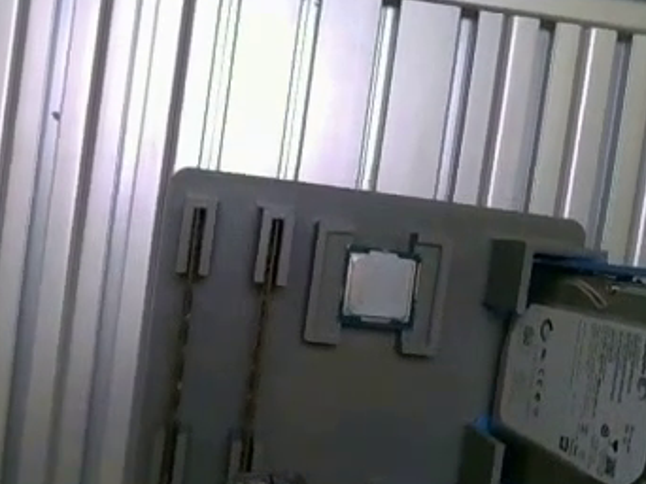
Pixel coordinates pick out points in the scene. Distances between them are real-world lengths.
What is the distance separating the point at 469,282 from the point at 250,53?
0.15 meters

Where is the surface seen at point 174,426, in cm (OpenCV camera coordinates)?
(-7.0, 8.7, 34.4)

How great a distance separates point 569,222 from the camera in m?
0.39

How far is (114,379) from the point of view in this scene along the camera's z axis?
0.36 meters

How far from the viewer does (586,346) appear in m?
0.31

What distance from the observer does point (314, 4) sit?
1.226 feet

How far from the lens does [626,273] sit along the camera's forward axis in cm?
29.6

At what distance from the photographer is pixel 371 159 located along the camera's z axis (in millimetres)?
377

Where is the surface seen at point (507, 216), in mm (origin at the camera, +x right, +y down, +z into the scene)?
(88, -12, 381)

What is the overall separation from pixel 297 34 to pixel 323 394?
6.92 inches

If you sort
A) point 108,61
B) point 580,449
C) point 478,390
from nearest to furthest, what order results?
point 580,449 < point 108,61 < point 478,390

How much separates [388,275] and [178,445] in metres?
0.13

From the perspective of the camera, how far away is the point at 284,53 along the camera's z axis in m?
0.37

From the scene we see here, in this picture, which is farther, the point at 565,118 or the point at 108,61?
the point at 565,118

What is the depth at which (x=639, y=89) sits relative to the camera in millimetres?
399

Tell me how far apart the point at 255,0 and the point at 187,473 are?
0.23m

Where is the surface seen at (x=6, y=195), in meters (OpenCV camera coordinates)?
(-0.154, -0.023, 0.347)

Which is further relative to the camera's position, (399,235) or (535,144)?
(535,144)

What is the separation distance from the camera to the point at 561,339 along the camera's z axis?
1.070 feet

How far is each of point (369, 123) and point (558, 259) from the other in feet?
0.36

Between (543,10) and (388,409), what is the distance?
0.21m

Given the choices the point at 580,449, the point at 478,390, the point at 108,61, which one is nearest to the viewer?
the point at 580,449

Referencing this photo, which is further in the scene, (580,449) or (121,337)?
(121,337)
